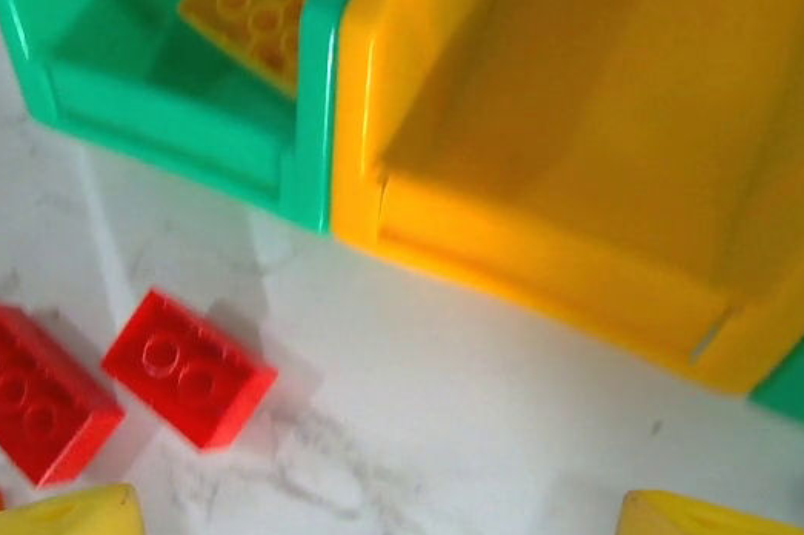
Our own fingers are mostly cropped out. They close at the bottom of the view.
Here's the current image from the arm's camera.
the longer red brick at (28,391) L/R of the gripper = left
end effector line-up move for the yellow-orange bin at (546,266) = right 4.2 centimetres; up 1.1 centimetres
the smaller red brick at (188,368) lateral side vs the fingertips = left
the longer red brick at (28,391) forward offset from the jaw tips along the gripper's pointing direction = 10.0 centimetres
the yellow-orange bin depth along approach from the fingertips = 7.5 centimetres
